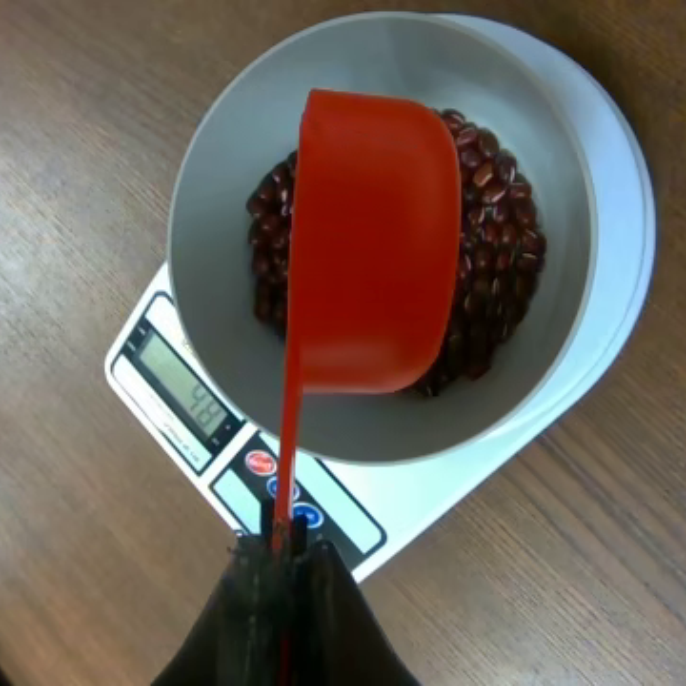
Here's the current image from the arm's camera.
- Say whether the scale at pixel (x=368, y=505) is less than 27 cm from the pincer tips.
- Yes.
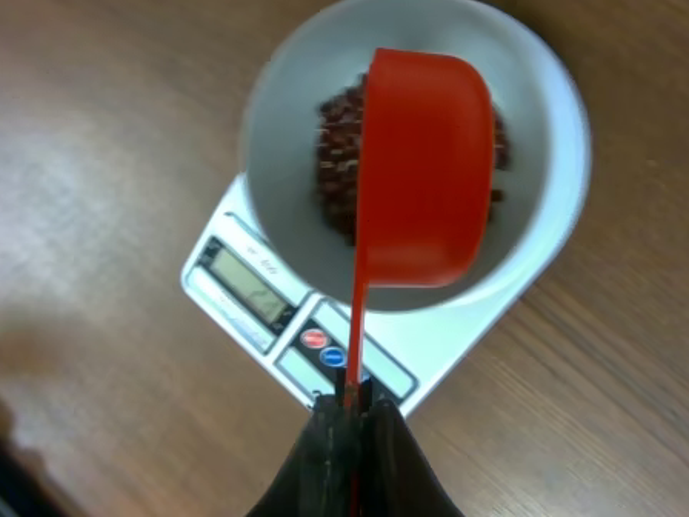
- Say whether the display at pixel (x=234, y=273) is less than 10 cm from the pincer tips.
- No.
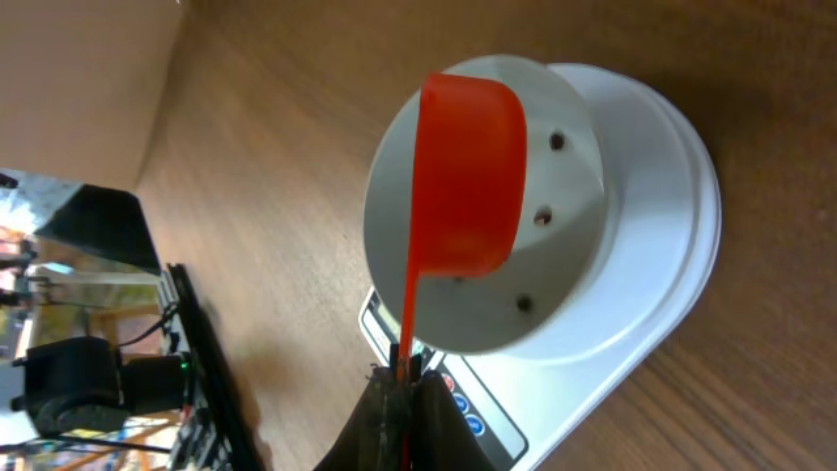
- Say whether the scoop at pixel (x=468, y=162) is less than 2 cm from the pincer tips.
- No.
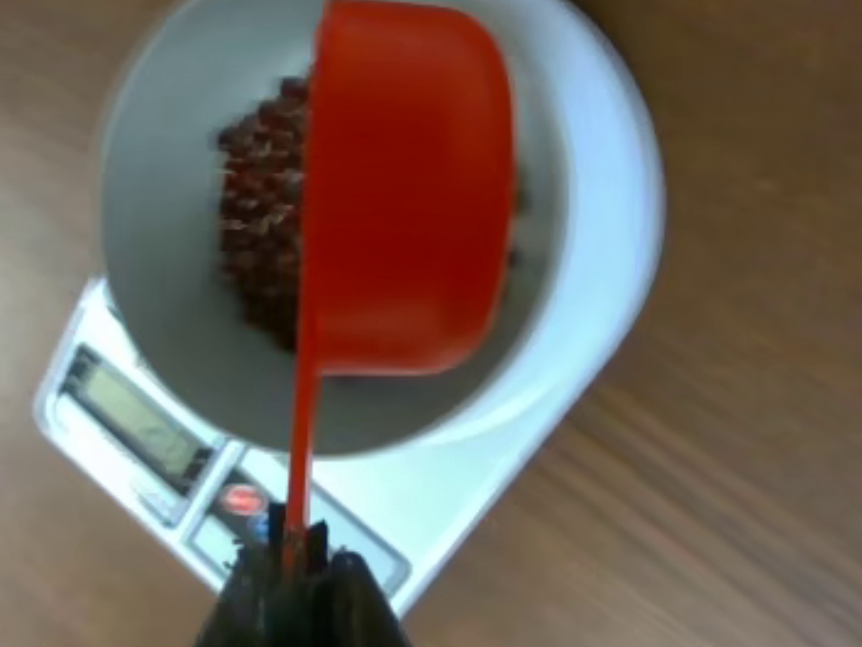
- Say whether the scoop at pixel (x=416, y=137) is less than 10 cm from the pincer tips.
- Yes.
